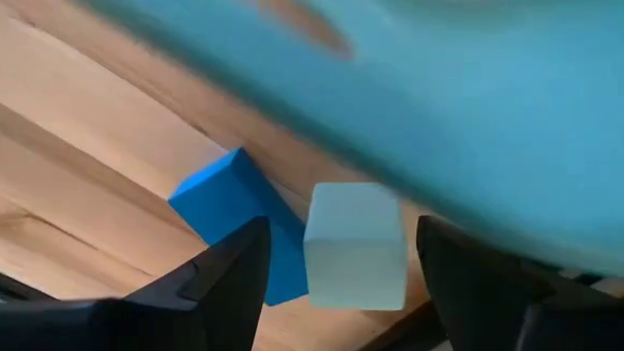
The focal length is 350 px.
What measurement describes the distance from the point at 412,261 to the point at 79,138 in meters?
0.14

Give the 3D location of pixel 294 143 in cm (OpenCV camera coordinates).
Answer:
(-0.6, -1.1, 12.6)

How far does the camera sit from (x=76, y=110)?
5.04 inches

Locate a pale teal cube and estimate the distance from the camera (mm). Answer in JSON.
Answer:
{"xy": [354, 243], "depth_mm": 101}

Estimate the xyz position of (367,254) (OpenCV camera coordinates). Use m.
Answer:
(0.016, 0.023, 0.102)

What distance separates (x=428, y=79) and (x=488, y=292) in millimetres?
65

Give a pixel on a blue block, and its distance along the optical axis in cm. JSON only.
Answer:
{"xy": [229, 200], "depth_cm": 11.8}

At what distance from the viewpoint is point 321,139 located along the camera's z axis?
122mm

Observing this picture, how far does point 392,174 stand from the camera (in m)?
0.13

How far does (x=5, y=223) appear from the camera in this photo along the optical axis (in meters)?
0.16

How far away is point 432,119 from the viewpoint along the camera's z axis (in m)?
0.11

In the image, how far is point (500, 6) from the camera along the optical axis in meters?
0.09

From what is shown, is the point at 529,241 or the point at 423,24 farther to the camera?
the point at 529,241

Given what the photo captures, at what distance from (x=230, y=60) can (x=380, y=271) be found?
81 millimetres

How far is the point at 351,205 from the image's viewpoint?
113mm

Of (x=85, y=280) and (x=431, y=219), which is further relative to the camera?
(x=85, y=280)

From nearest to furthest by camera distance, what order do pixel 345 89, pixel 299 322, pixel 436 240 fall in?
1. pixel 436 240
2. pixel 345 89
3. pixel 299 322

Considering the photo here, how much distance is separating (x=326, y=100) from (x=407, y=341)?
0.12 m

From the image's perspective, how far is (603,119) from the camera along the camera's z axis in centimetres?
10.6
